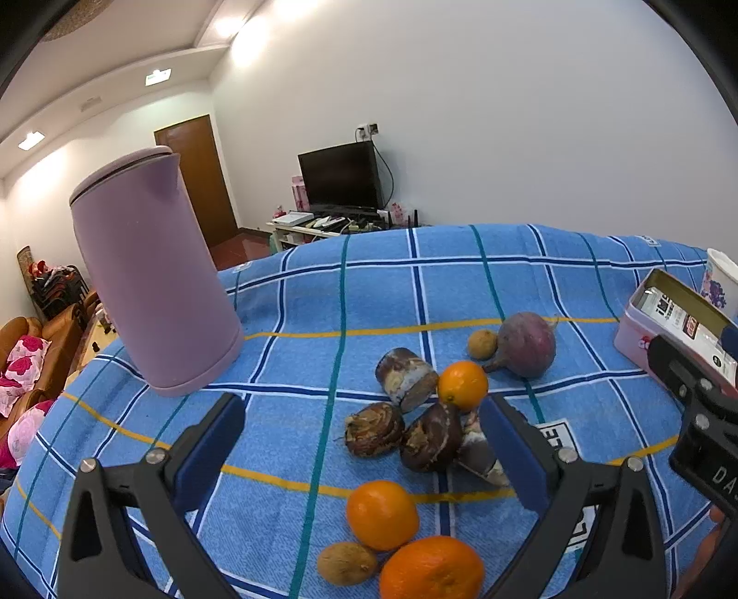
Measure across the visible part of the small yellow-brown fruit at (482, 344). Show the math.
True size ≈ 2.5 cm
Endpoints: (482, 329), (482, 360)
Size in pixels = 360 - 329 = 31 px
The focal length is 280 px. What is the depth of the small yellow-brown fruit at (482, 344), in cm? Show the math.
Distance from the camera = focal length · true size / size in pixels = 280 · 2.5 / 31 = 22.6 cm
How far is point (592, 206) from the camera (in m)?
0.830
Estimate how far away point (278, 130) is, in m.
2.149
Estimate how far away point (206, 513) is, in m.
0.132
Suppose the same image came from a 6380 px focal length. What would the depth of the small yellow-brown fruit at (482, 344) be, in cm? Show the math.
Distance from the camera = focal length · true size / size in pixels = 6380 · 2.5 / 31 = 514.5 cm
